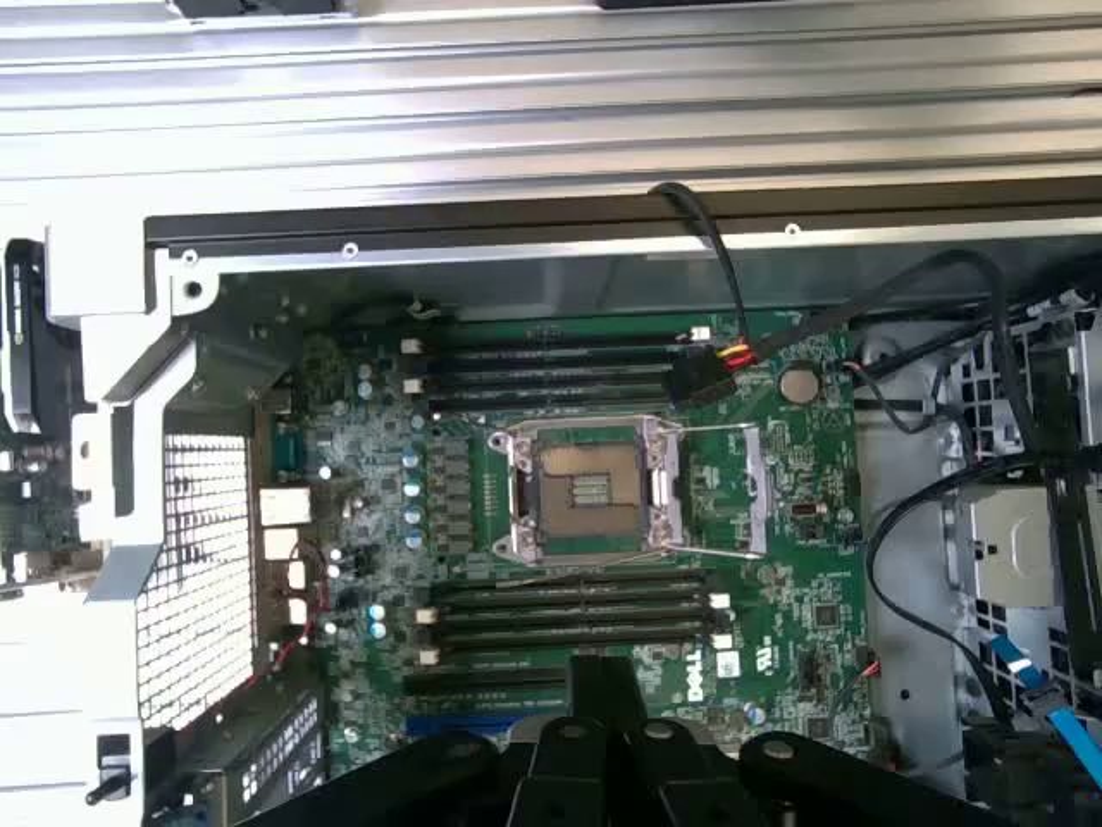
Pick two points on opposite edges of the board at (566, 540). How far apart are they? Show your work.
Physical span ≈ 28.2 cm
Opposite edges: (324, 549), (858, 530)
Apparent span = √((858 - 324)² + (549 - 530)²) = 534 px
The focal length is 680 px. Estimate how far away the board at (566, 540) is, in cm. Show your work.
Distance from the camera = focal length × physical span / apparent span = 680 × 28.2 / 534 = 35.9 cm
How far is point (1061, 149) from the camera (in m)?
0.374
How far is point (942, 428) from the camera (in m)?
0.370
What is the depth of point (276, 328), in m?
0.294
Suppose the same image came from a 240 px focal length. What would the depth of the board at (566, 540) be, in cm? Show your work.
Distance from the camera = focal length × physical span / apparent span = 240 × 28.2 / 534 = 12.7 cm
